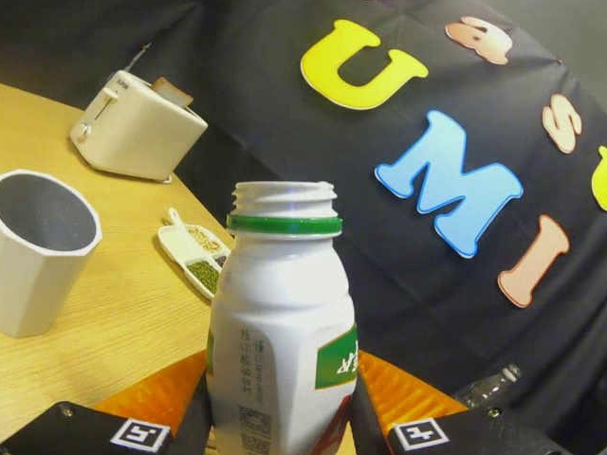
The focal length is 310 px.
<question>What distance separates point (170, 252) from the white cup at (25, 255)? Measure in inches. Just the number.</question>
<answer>11.4</answer>
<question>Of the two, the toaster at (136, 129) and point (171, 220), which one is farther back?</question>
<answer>point (171, 220)</answer>
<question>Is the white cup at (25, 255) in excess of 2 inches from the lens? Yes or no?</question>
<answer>Yes</answer>
